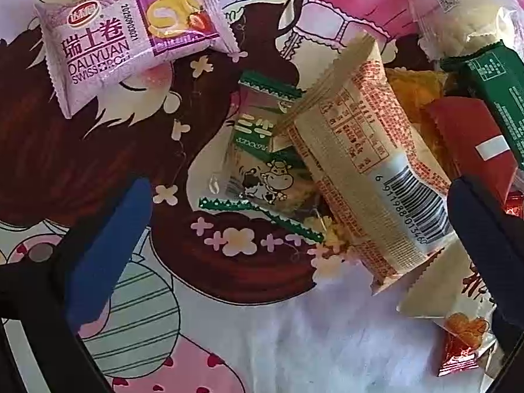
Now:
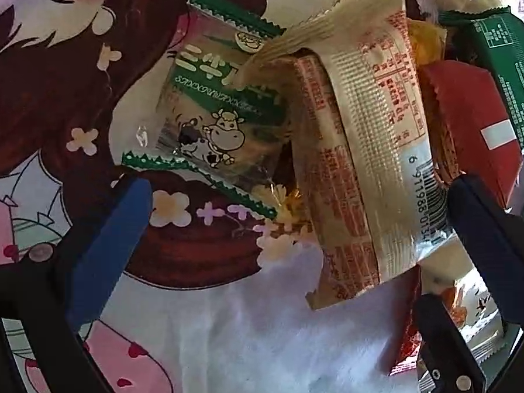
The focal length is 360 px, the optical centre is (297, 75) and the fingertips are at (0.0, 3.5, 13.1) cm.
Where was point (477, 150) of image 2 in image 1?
[475, 164]
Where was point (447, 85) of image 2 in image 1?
[445, 117]
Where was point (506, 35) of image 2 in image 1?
[498, 67]
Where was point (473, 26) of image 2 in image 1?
[468, 66]
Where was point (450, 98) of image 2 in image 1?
[449, 127]
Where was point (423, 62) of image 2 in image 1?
[425, 102]
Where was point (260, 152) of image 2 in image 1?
[307, 190]
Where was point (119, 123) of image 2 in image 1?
[194, 178]
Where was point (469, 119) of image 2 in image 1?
[466, 141]
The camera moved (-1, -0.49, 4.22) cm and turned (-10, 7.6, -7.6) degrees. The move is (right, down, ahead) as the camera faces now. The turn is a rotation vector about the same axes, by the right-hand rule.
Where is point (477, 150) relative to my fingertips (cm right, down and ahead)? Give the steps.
Same point in image 1: (475, 164)
Lens distortion: noticeable, but triangulation still works here
Without the rotation = (475, 164) rotated by (10, -7.6, 7.6) degrees = (407, 114)
Parallax in x = 407 - 477 = -70 px
Pixels from centre = 407 - 297 = 110 px
Depth = (focal length * move right - pixels from centre * move ahead) / parallax = (360 * (-1) - 110 * 4.22) / (-70) = (-360 - 464.2) / (-70) = -824.2 / (-70) = 11.8 cm
Right of the camera: about 6.6 cm
Down from the camera: about 2.7 cm
From the fingertips = (right, down, depth) - fingertips = (6.6, 2.7, 11.8) - (0.0, 3.5, 13.1) = (6.6, -0.8, -1.3) cm
If I closed now, would that point be between the fingertips? no
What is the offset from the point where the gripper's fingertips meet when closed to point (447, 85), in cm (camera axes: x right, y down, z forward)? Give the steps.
Same point in image 1: (445, 117)
Lens distortion: small
Without the rotation = (445, 117) rotated by (10, -7.6, 7.6) degrees = (388, 69)
Parallax in x = 388 - 447 = -59 px
Pixels from centre = 388 - 297 = 91 px
Depth = (focal length * move right - pixels from centre * move ahead) / parallax = (360 * (-1) - 91 * 4.22) / (-59) = (-360 - 384.02) / (-59) = -744.02 / (-59) = 12.6 cm
Right of the camera: about 5.6 cm
Down from the camera: about 0.4 cm
From the fingertips = (right, down, depth) - fingertips = (5.6, 0.4, 12.6) - (0.0, 3.5, 13.1) = (5.6, -3.1, -0.5) cm
If I closed now, would that point be between the fingertips? no
